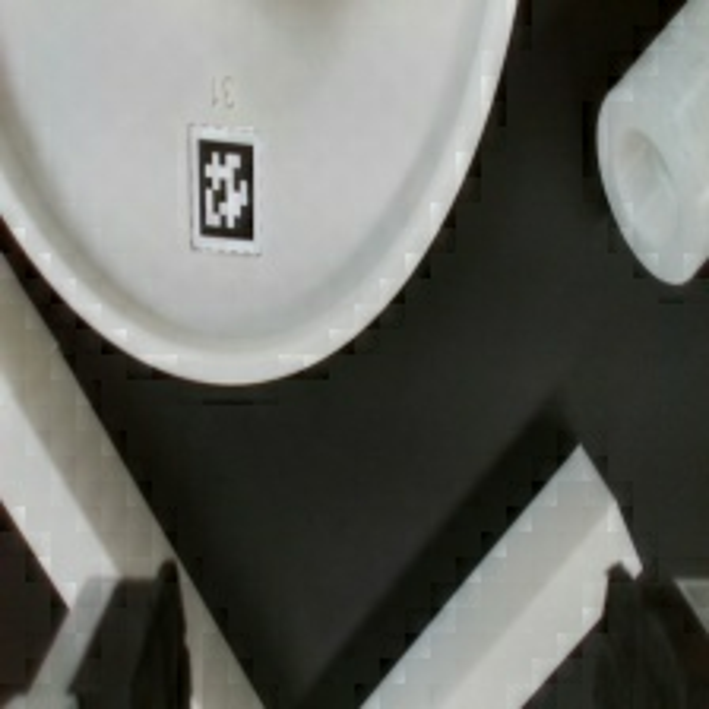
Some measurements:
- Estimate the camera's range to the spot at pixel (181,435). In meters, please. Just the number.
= 0.204
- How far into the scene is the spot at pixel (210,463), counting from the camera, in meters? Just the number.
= 0.207
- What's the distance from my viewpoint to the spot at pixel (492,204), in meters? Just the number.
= 0.192
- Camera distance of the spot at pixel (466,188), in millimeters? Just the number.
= 191
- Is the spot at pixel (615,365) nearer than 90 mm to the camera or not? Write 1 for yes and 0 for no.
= 0
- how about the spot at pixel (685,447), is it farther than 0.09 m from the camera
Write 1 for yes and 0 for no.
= 1
